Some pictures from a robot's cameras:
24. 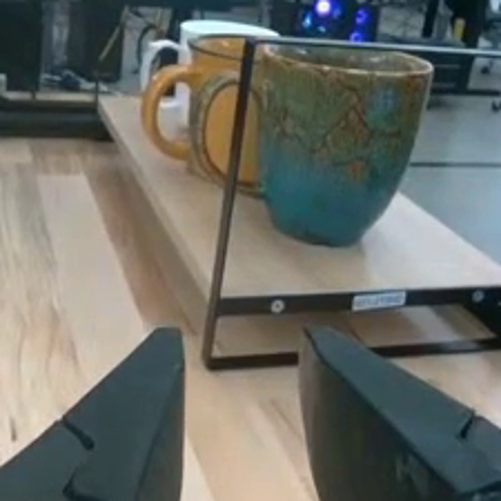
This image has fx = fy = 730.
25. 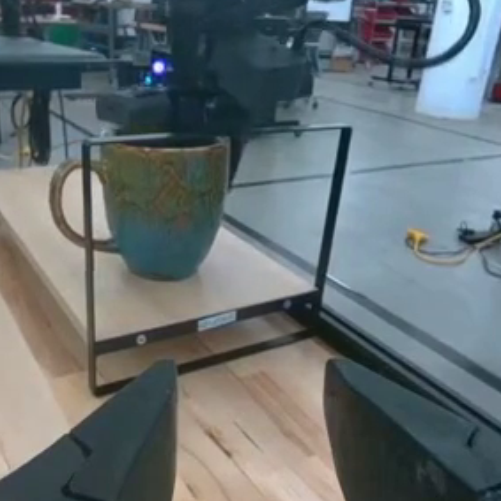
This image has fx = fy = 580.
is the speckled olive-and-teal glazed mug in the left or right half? left
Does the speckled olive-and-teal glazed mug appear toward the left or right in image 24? right
